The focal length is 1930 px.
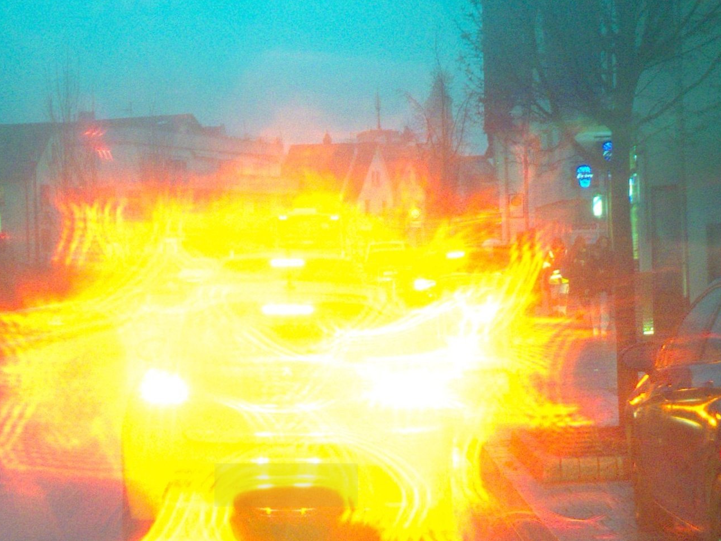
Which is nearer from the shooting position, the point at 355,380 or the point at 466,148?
the point at 355,380

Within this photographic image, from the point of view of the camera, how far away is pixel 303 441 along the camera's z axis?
30.9ft

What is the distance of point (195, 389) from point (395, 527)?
119cm

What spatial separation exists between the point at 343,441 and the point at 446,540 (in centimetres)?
70

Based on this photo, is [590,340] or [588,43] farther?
[590,340]

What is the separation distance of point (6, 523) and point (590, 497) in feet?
12.8

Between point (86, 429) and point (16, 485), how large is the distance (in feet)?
14.3

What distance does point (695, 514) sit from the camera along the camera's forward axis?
930 cm

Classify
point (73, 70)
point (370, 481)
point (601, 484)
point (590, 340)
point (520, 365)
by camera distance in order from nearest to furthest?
point (370, 481)
point (601, 484)
point (520, 365)
point (590, 340)
point (73, 70)

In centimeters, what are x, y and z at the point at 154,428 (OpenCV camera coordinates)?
(-102, 77, 948)

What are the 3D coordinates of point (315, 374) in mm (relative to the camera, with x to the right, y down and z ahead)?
(-222, 509, 9468)

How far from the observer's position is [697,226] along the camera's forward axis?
29.0 metres

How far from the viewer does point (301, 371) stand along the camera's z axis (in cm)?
944

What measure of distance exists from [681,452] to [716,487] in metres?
1.19

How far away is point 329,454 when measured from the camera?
9408 millimetres

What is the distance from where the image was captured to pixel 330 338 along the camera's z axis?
9562 mm

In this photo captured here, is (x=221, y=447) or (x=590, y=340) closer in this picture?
(x=221, y=447)

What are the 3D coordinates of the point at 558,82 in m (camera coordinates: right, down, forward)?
(1.46, -1.38, 14.30)

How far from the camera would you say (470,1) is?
15393 mm

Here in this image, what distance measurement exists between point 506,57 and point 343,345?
532cm

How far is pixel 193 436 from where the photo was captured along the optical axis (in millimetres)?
9456

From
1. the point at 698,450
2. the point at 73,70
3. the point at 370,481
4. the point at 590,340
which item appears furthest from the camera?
the point at 73,70

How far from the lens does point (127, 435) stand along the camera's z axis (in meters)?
9.52
